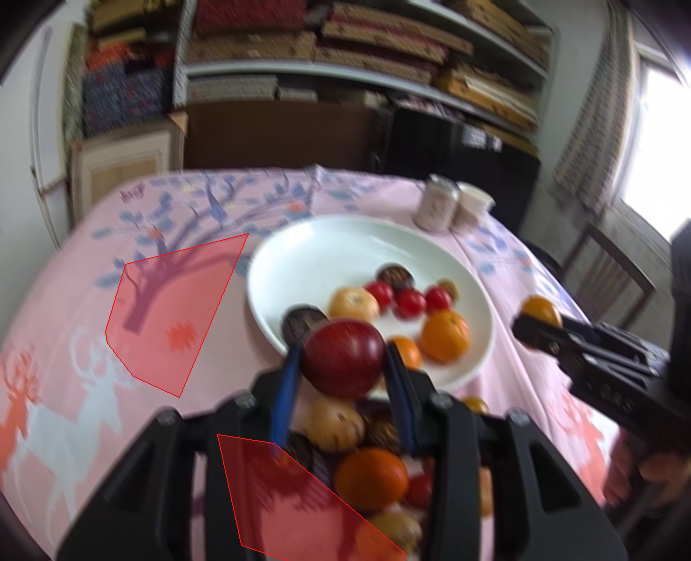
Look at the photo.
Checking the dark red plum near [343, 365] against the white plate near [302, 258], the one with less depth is the dark red plum.
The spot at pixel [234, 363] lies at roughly 20.1 cm from the camera.
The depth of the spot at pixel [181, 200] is 38.3 cm.
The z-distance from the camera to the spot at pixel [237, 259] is 29.7 cm.
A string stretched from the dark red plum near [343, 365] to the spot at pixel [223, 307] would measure 18.0 cm.
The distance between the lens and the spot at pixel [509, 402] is 20.6 cm.
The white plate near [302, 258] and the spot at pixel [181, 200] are 27.2 cm apart.
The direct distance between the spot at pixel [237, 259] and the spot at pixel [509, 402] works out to 33.6 cm.
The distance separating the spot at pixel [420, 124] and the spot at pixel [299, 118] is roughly 50.7 cm.
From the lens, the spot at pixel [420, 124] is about 94.0 cm away.
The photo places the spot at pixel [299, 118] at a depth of 92.7 cm.
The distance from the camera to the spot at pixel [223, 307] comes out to 24.1 cm.
